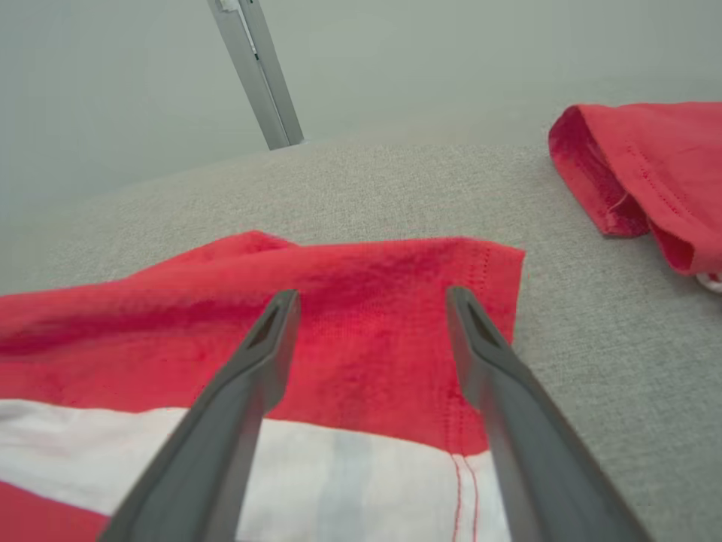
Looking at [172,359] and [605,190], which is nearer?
[172,359]

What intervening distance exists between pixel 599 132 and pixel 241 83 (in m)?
0.607

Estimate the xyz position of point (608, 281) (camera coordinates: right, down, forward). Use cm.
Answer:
(11.7, 0.5, 17.5)

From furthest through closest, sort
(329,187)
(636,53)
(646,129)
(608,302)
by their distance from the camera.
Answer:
(636,53) > (329,187) > (646,129) > (608,302)

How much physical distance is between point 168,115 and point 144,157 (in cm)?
10.6

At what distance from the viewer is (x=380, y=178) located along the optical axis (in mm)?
281

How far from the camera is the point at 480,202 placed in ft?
0.770

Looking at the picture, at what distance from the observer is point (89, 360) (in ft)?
0.507

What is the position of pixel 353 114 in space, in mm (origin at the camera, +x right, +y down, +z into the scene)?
(-14, -292, 690)

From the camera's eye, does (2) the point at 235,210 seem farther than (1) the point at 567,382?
Yes

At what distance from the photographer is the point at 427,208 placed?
24.0 cm

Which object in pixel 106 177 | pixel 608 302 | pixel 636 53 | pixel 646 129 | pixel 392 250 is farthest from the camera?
pixel 106 177

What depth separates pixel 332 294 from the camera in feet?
0.487

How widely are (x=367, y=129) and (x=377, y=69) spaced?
33.8 centimetres

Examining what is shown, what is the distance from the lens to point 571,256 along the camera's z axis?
7.46 inches

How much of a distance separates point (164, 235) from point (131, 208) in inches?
3.68

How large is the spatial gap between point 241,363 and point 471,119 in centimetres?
32.7

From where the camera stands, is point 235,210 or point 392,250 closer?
point 392,250

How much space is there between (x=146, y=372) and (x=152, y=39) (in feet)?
2.117

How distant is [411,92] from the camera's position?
0.669 metres

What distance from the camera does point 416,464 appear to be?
0.388 feet

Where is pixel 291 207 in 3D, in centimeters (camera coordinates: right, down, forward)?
(-5.2, -4.7, 27.5)

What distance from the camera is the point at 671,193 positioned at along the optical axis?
0.565 ft
